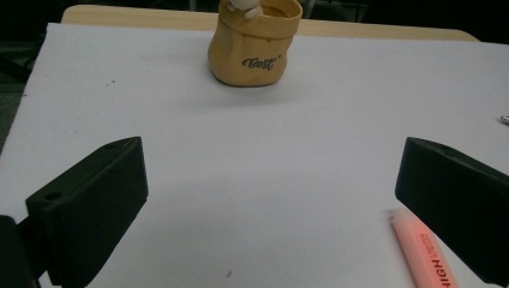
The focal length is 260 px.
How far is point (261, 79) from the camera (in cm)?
27.2
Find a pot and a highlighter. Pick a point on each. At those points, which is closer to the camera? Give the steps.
Pot: at (256, 41), depth: about 23.6 cm
Highlighter: at (424, 252), depth: about 18.3 cm
Depths: 18.3 < 23.6
Closer: highlighter
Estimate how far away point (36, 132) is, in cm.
19.6
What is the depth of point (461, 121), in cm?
31.9
